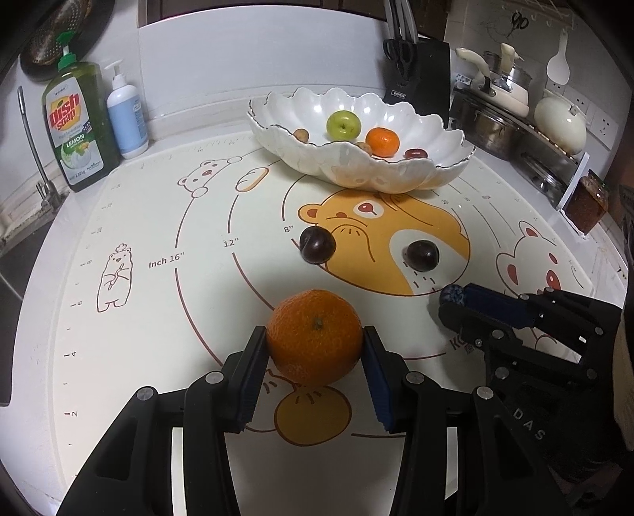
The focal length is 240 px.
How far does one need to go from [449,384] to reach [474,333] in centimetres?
4.2

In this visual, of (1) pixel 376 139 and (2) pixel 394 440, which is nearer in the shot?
(2) pixel 394 440

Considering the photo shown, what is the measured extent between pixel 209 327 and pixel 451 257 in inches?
8.23

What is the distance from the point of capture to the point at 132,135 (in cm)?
27.8

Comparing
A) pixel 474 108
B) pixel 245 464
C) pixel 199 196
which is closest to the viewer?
pixel 245 464

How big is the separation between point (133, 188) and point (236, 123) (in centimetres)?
23.4

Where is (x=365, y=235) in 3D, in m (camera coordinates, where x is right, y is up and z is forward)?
(0.045, 0.029, 0.207)

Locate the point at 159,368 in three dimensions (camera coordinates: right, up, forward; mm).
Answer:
(-98, -63, 124)

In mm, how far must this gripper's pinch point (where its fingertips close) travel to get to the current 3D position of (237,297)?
63

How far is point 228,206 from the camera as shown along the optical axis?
222mm

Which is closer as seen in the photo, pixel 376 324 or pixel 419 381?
pixel 419 381

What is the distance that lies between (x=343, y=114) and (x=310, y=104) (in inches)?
3.48

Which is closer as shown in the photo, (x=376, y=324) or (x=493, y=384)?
(x=493, y=384)

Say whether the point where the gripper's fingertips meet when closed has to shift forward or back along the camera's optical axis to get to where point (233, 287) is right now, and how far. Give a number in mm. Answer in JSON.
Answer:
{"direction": "forward", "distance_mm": 36}

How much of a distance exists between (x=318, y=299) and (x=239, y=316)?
69 millimetres

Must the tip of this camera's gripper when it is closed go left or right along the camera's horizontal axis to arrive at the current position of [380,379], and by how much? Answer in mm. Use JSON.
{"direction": "right", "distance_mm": 25}

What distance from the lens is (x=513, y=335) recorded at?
9.2 centimetres

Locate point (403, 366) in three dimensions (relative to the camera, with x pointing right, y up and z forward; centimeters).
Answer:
(3.4, -3.7, 8.4)

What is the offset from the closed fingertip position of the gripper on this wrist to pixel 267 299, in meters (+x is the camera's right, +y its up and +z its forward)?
(-0.031, 0.015, 0.032)

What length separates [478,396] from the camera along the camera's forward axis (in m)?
0.06

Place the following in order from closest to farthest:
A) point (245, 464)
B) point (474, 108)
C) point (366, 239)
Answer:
point (245, 464) → point (366, 239) → point (474, 108)

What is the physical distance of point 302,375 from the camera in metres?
0.10

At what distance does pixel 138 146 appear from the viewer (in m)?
0.30

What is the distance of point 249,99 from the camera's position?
0.37 meters

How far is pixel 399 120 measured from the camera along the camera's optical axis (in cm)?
33.2

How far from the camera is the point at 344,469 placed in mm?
98

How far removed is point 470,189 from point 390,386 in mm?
340
